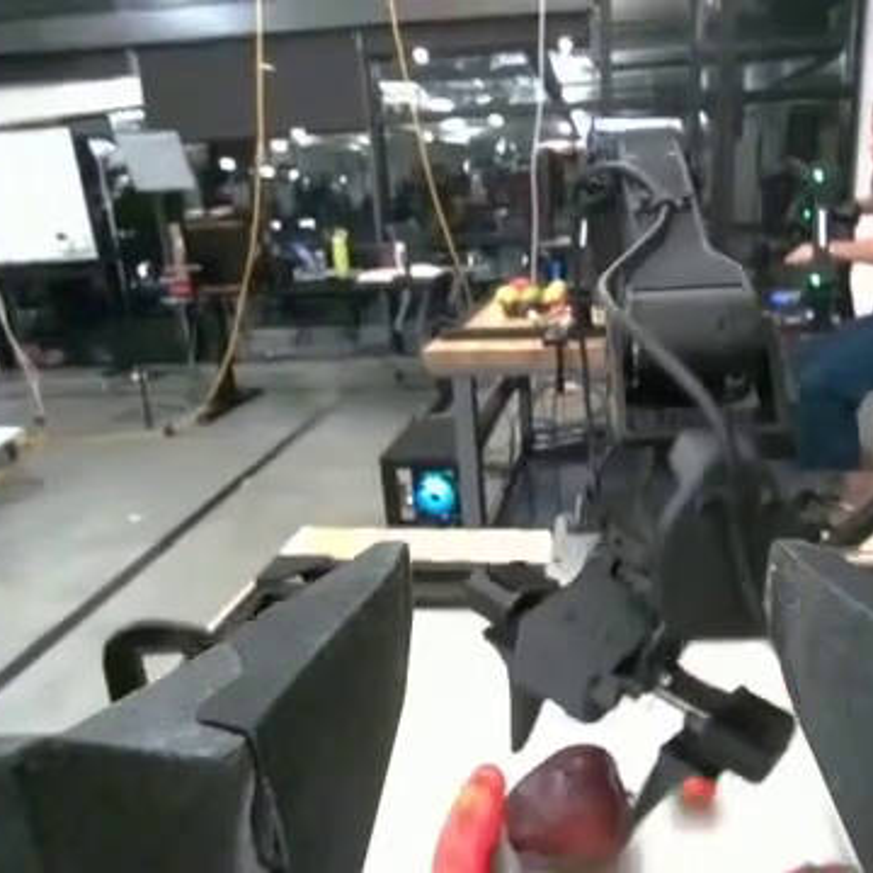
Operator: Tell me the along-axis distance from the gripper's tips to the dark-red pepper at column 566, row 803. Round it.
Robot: 26 cm
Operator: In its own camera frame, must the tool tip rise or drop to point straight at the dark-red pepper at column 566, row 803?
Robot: down
